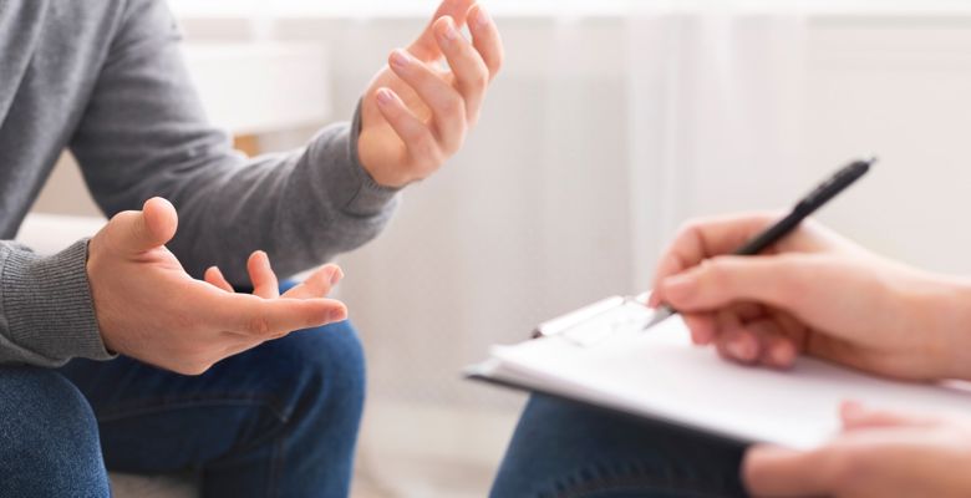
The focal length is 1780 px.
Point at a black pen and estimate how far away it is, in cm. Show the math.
Position in the image: (791, 219)
Endpoints: (644, 326), (875, 159)
Span in the image = √((875 - 644)² + (326 - 159)²) = 285 px
Real span ≈ 14.5 cm
Depth = focal length × real span / span in the image = 1780 × 14.5 / 285 = 90.6 cm
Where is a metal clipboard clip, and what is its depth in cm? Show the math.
Position in the image: (599, 320)
Endpoints: (533, 336), (654, 310)
Span in the image = √((654 - 533)² + (336 - 310)²) = 124 px
Real span ≈ 6.5 cm
Depth = focal length × real span / span in the image = 1780 × 6.5 / 124 = 93.3 cm
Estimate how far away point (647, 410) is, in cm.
81.3
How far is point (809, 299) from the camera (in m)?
0.871
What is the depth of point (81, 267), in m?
1.015
